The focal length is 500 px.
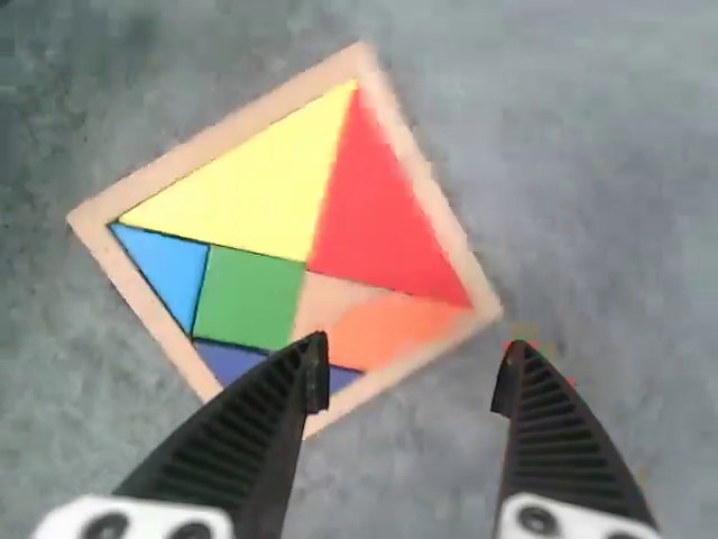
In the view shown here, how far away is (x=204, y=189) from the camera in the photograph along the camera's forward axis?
18.1 cm

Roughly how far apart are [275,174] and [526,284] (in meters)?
0.11

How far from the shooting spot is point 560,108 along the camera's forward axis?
0.627 ft

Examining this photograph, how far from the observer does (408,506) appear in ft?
0.74

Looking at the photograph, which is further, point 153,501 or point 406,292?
point 406,292

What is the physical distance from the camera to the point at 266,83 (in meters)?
0.18

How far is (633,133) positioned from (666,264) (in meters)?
0.06

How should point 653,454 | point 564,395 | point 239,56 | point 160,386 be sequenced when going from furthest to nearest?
point 653,454
point 160,386
point 239,56
point 564,395

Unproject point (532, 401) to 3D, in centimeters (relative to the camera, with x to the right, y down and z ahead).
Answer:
(3.3, 2.7, 10.3)

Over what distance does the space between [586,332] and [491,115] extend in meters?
0.10

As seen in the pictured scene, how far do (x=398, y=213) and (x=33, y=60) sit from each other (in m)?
0.14

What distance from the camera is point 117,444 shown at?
0.670 feet

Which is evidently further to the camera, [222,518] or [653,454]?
[653,454]

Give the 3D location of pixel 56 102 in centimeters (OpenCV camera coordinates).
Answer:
(-10.7, -5.7, 17.4)

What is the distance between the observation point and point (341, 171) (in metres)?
0.18

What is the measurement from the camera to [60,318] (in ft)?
0.63

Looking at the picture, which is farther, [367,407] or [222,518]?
[367,407]

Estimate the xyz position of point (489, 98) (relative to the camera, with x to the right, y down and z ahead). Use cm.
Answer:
(4.4, -6.3, 18.8)

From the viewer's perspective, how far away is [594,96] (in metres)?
0.19

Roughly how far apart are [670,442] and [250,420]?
218 mm

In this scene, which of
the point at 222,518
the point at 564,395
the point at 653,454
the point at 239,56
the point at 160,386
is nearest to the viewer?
the point at 222,518

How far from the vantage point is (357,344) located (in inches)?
7.81

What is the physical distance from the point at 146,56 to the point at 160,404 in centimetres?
13.0
